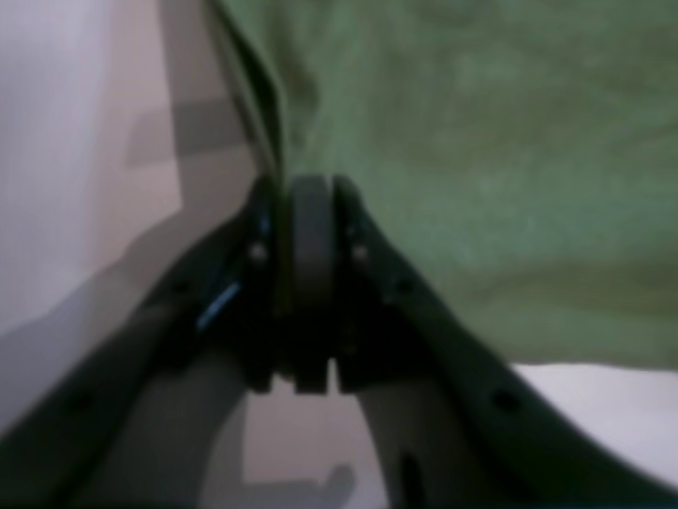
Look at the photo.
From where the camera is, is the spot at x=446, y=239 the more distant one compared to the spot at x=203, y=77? yes
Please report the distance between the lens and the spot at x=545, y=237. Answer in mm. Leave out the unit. 150
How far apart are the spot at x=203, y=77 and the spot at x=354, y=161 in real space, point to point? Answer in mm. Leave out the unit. 43
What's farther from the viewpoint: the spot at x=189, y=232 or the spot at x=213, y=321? spot at x=189, y=232
